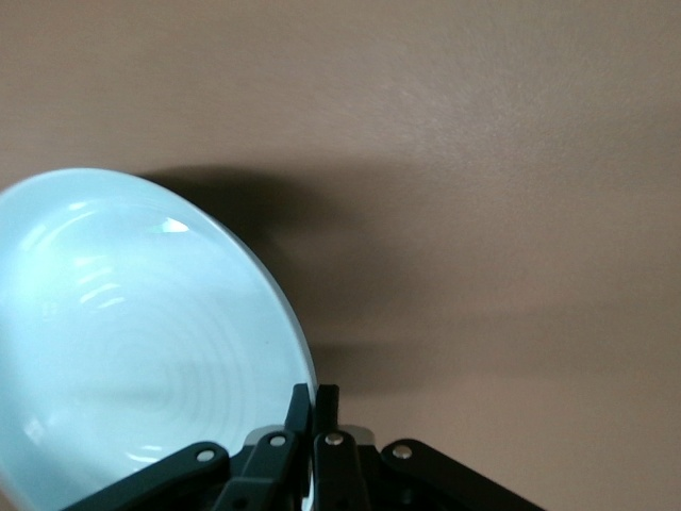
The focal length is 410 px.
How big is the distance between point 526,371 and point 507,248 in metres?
0.062

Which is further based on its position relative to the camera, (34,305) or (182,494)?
(34,305)

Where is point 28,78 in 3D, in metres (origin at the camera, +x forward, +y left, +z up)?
(0.172, 0.133, 0.076)

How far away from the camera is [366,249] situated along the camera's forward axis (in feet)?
0.612

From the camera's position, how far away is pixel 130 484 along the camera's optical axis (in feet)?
0.321

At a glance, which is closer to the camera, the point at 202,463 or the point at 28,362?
the point at 202,463

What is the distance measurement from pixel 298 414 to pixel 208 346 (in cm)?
6.1

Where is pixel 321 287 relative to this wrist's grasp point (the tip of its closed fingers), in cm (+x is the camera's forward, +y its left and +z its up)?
(2.8, -0.1, 4.5)

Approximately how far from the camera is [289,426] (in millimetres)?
127

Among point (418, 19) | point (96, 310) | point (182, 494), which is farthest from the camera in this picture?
point (96, 310)

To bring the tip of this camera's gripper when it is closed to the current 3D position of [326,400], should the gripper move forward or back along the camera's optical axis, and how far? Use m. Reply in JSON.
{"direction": "back", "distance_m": 0.020}

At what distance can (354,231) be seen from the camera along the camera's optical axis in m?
0.185

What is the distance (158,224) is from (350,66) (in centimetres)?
10.1

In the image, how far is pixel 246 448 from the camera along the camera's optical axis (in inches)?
4.79

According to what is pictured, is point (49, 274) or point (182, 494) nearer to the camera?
point (182, 494)

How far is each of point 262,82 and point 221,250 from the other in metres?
0.072

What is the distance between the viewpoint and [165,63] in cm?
16.9

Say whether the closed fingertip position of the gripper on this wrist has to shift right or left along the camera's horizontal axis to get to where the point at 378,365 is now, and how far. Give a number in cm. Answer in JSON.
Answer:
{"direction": "right", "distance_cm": 2.8}

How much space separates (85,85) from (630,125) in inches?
9.03

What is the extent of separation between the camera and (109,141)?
0.178 m

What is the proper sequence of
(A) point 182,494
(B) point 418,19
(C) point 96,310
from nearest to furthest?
(A) point 182,494
(B) point 418,19
(C) point 96,310

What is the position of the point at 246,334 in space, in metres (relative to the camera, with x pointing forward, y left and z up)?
(0.170, 0.040, -0.032)

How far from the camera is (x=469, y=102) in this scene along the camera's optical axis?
170 mm

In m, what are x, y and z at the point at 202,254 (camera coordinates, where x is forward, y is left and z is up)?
(0.164, 0.056, 0.001)

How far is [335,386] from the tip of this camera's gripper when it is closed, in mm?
16

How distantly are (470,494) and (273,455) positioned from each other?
50 millimetres

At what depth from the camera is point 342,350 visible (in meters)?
0.199
